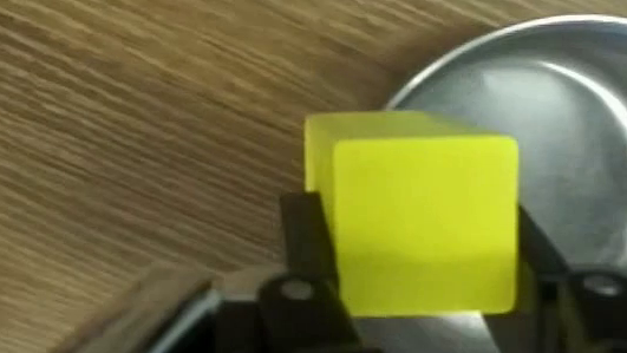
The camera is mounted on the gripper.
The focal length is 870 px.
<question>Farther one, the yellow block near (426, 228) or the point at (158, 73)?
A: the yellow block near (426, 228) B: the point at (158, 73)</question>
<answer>B</answer>
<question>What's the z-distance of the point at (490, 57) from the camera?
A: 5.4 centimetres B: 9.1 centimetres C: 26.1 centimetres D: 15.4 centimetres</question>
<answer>C</answer>
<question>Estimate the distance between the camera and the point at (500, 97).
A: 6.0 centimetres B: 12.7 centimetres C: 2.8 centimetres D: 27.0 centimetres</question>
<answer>D</answer>
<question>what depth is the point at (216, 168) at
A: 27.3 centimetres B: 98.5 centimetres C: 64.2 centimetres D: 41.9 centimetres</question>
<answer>A</answer>
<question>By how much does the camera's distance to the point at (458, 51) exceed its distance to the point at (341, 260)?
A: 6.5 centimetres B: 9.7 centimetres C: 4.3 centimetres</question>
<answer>B</answer>
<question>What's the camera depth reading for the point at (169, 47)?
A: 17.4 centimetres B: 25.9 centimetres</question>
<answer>B</answer>
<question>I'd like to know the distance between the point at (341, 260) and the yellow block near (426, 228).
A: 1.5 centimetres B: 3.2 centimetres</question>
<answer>A</answer>
